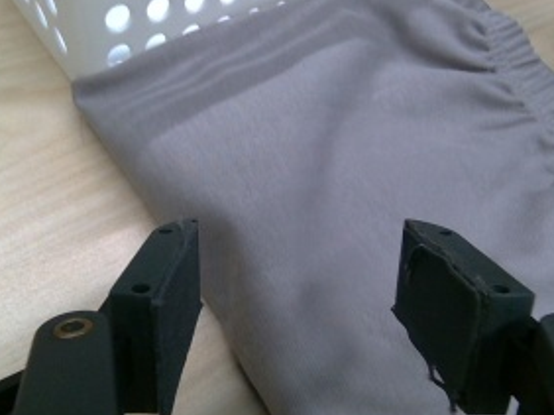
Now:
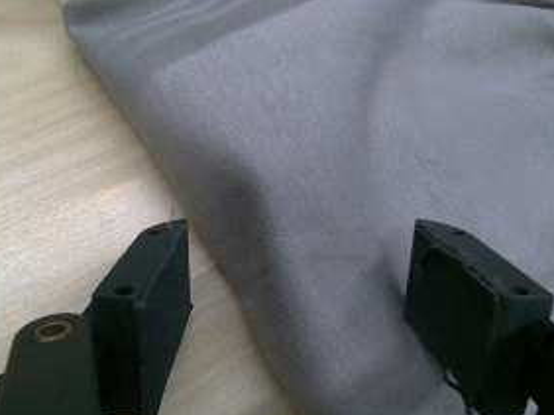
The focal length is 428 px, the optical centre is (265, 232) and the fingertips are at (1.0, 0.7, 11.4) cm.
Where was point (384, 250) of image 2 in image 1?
[341, 279]
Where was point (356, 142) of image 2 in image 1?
[314, 193]
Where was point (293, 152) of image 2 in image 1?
[262, 204]
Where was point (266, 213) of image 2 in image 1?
[240, 255]
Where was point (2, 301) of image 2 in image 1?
[28, 331]
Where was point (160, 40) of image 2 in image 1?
[153, 112]
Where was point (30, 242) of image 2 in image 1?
[49, 282]
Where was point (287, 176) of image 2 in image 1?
[256, 224]
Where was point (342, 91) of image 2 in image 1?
[301, 152]
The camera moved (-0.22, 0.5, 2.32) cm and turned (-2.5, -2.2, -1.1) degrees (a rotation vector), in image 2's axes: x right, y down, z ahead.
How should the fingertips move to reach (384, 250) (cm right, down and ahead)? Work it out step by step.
Same point in image 1: (341, 279)
Lens distortion: small
With the camera's turn undone = (341, 279) rotated by (2.5, 2.2, 1.1) degrees = (357, 262)
Parallax in x = 357 − 384 = -27 px
Pixels from centre = 357 − 265 = 92 px
Depth = (focal length × move right − pixels from centre × move ahead) / parallax = (428 × (-0.22) − 92 × 2.32) / (-27) = (-94.16 − 213.44) / (-27) = -307.6 / (-27) = 11.4 cm
Right of the camera = (x − centre x) × depth / focal length = (384 − 265) × 11.4 / 428 = 3.2 cm
Down from the camera = (y − centre y) × depth / focal length = (250 − 232) × 11.4 / 428 = 0.5 cm
From the fingertips = (right, down, depth) − fingertips = (3.2, 0.5, 11.4) − (1.0, 0.7, 11.4) = (2.2, -0.2, 0.0) cm
Is that point where the fingertips would close? maybe
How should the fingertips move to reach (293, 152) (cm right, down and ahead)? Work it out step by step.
Same point in image 1: (262, 204)
Lens distortion: small
With the camera's turn undone = (262, 204) rotated by (2.5, 2.2, 1.1) degrees = (279, 185)
Parallax in y = 185 − 152 = 33 px
Pixels from centre = 185 − 232 = -47 px
Depth = (focal length × move down − pixels from centre × move ahead) / parallax = (428 × 0.5 − (-47) × 2.32) / 33 = (214 − (-109.04)) / 33 = 323.04 / 33 = 9.8 cm
Right of the camera = (x − centre x) × depth / focal length = (293 − 265) × 9.8 / 428 = 0.6 cm
Down from the camera = (y − centre y) × depth / focal length = (152 − 232) × 9.8 / 428 = -1.8 cm
From the fingertips = (right, down, depth) − fingertips = (0.6, -1.8, 9.8) − (1.0, 0.7, 11.4) = (-0.4, -2.5, -1.6) cm
Is that point where the fingertips would close? no
